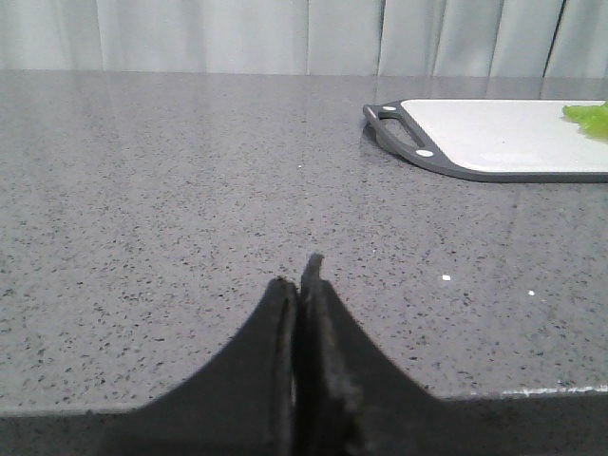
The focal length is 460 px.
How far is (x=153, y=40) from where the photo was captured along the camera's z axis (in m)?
0.711

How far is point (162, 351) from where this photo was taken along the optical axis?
0.668 feet

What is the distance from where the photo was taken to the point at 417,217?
321mm

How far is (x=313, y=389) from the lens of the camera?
8.4 cm

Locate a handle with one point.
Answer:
(393,128)

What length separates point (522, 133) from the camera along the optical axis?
18.67 inches

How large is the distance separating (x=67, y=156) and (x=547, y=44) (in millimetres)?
727

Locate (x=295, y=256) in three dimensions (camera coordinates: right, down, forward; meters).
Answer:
(-0.005, 0.029, 0.272)

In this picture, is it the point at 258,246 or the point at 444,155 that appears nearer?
the point at 258,246

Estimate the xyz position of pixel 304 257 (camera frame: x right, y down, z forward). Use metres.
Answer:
(0.000, 0.030, 0.271)

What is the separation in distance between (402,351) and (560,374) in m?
0.065

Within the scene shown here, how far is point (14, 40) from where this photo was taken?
27.44 inches

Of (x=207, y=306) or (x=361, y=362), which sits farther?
(x=207, y=306)

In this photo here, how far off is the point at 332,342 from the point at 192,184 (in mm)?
293

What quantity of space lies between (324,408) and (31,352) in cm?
17.7

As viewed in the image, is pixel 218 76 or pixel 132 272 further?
pixel 218 76

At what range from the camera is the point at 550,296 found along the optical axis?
24.5 cm

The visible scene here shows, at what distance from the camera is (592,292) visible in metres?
0.249
